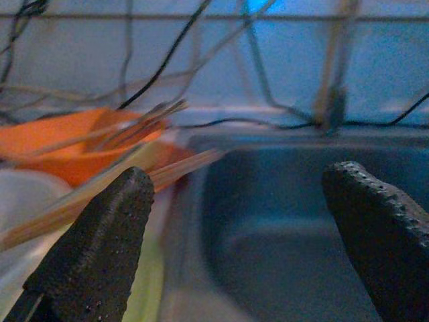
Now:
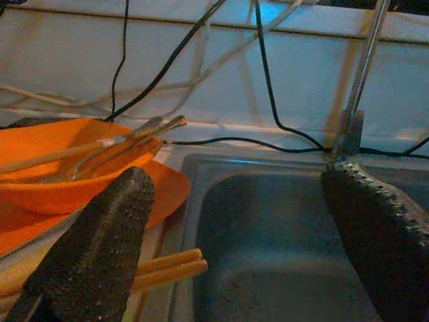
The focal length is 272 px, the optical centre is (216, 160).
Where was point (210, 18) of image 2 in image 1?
[203, 11]
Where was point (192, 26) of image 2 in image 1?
[187, 20]
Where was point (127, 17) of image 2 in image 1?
[130, 17]
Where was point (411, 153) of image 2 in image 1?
[396, 123]
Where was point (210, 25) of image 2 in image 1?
[204, 17]
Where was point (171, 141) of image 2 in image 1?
[177, 125]
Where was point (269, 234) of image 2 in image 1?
[269, 202]
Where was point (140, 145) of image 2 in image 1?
[149, 126]
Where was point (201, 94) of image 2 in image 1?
[200, 81]
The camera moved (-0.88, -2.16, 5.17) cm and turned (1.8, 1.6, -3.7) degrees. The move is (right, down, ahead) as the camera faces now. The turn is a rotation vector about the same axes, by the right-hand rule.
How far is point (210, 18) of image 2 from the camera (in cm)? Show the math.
In image 1: (203, 11)
Lens distortion: small
Corrected for the turn = (203, 11) rotated by (-1.8, -1.6, 3.7) degrees = (205, 21)
Shift in x = 205 - 210 = -5 px, too small to triangulate
Depth by eye ≈ 39.0 cm
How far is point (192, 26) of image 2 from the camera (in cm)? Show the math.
In image 1: (187, 20)
Lens distortion: small
Corrected for the turn = (187, 20) rotated by (-1.8, -1.6, 3.7) degrees = (189, 28)
Shift in x = 189 - 192 = -3 px, too small to triangulate
Depth by eye ≈ 39.8 cm
